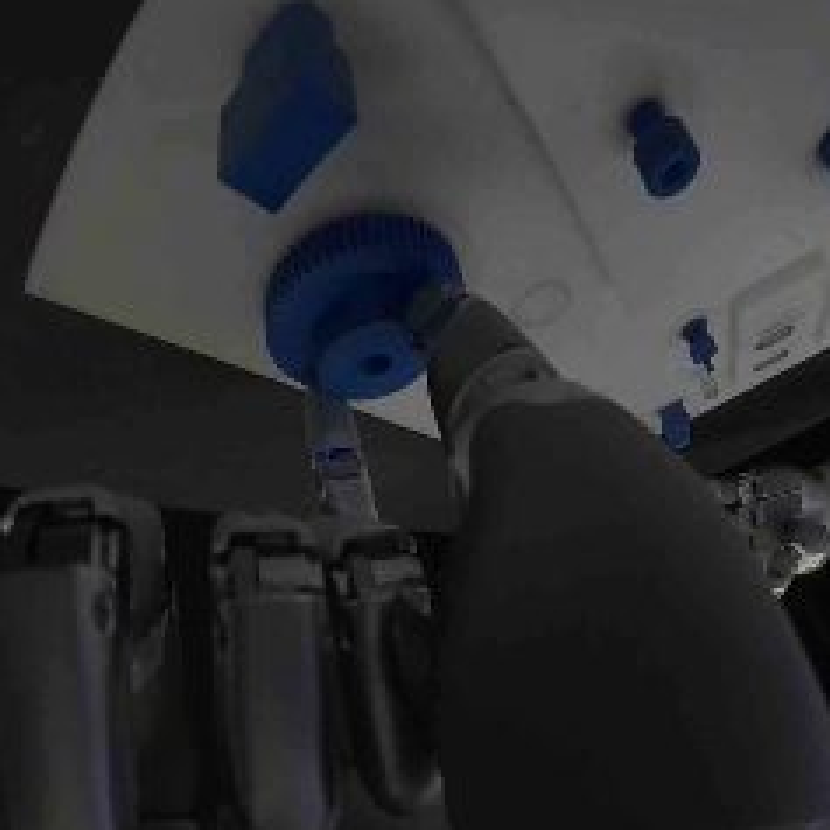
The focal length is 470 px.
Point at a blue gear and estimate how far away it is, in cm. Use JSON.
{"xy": [337, 295], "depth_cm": 12.1}
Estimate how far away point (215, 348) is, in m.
0.138
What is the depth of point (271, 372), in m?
0.160
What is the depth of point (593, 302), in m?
0.178
